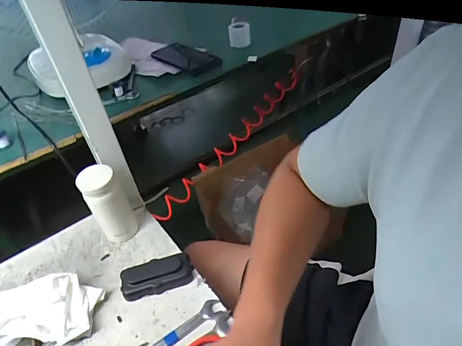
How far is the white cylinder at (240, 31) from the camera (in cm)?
85.9
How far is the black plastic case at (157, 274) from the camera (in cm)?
53.9
